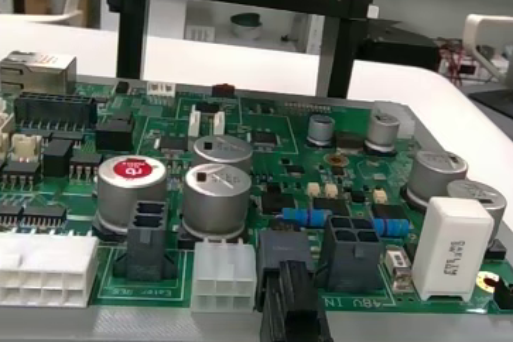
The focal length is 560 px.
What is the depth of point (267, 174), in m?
0.198
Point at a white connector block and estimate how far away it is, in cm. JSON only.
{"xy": [28, 267], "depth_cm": 11.9}
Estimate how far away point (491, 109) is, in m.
1.586
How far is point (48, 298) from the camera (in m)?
0.122
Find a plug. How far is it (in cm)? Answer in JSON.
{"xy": [291, 318], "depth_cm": 11.4}
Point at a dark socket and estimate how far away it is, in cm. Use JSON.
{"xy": [280, 250], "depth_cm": 13.4}
